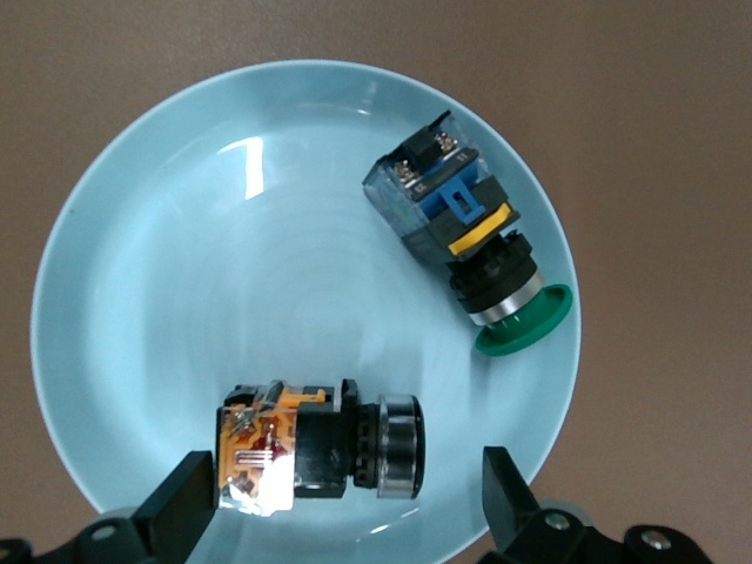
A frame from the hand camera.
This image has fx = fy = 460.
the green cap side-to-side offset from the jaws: 6.1 cm to the right.
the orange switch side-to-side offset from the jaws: 0.9 cm to the left.
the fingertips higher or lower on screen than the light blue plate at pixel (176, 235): Lower.
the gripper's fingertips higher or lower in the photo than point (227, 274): Lower.
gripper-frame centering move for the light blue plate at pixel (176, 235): 6.3 cm to the left and 8.1 cm up.
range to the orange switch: 14.3 cm.
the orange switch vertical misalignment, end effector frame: 1.4 cm up.
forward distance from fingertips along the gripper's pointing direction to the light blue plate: 0.6 cm.
